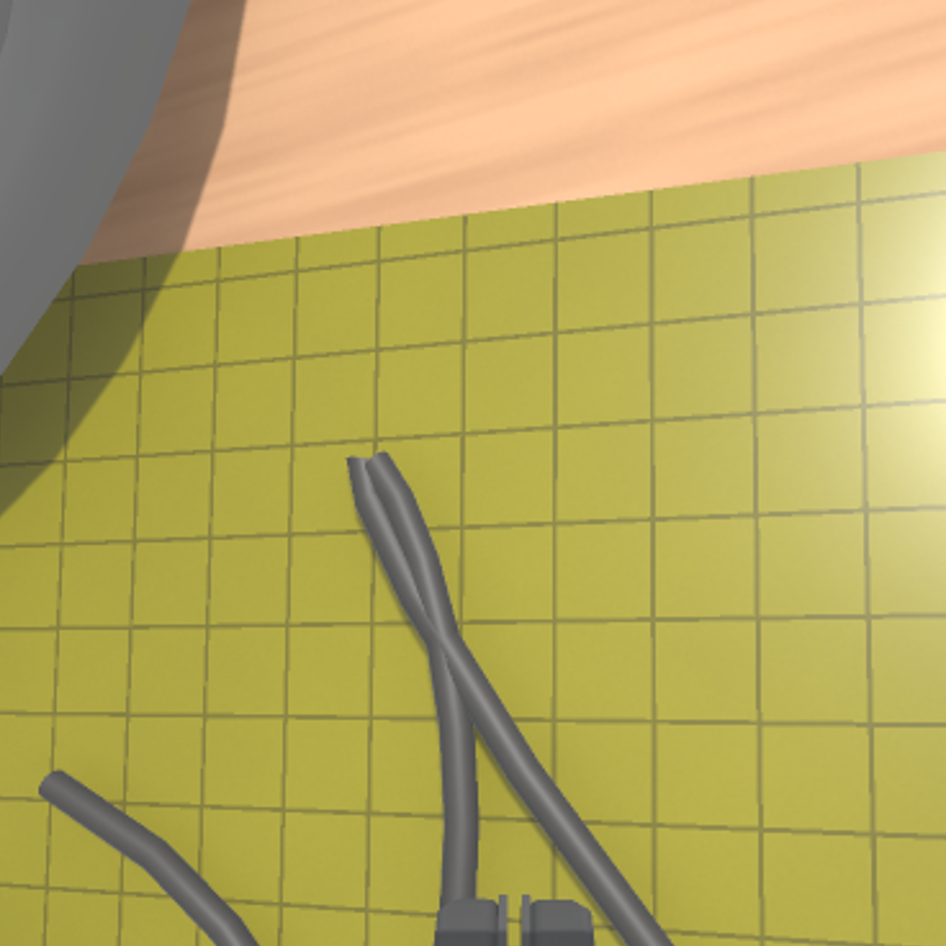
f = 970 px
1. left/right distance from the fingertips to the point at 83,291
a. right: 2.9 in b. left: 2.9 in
b. left: 2.9 in
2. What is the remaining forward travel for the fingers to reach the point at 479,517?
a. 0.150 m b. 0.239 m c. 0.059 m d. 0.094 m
c. 0.059 m
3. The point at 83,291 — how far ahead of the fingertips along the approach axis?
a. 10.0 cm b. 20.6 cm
a. 10.0 cm
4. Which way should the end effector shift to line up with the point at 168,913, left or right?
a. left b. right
a. left
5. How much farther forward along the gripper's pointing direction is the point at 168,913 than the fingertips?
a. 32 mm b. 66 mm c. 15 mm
a. 32 mm
